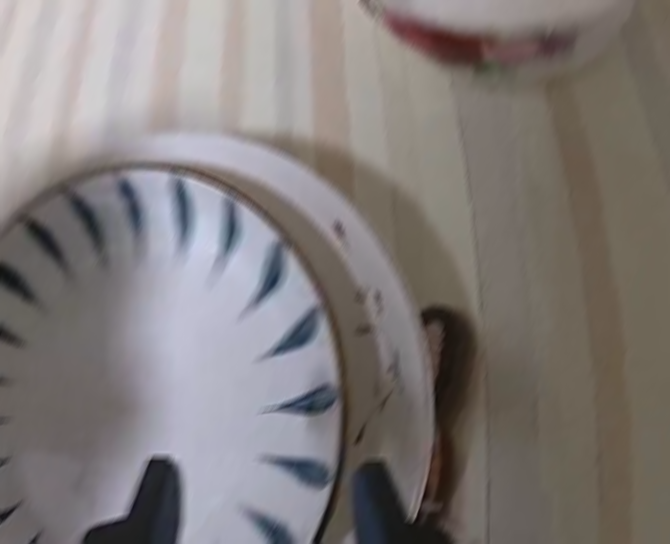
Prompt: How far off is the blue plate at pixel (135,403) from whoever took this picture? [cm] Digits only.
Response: 21.4

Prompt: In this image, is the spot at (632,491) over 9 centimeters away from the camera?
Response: Yep.

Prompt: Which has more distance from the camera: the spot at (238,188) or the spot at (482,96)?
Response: spot at (482,96)

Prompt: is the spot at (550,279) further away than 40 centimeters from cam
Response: Nope.

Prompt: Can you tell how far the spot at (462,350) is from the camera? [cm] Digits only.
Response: 20.1

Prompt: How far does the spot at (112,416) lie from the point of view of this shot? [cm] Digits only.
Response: 21.5

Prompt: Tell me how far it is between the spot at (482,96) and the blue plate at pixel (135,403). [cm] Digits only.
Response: 18.3

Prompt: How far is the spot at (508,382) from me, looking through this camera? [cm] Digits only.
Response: 19.4

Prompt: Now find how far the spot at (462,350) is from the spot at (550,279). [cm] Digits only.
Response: 4.0

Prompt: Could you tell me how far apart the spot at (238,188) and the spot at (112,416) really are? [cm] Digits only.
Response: 10.3

